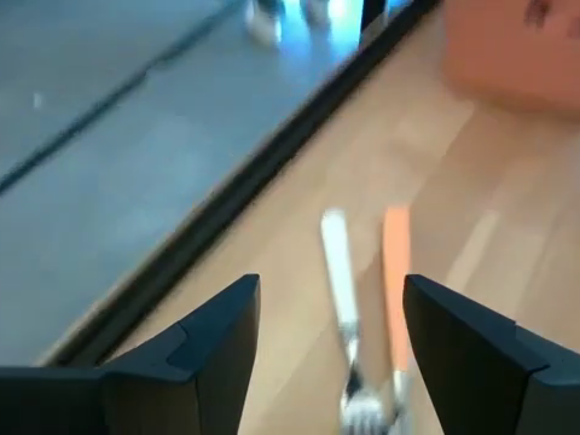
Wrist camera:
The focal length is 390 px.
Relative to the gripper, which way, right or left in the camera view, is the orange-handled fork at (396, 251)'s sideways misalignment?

right

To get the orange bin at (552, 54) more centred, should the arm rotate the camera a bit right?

yes

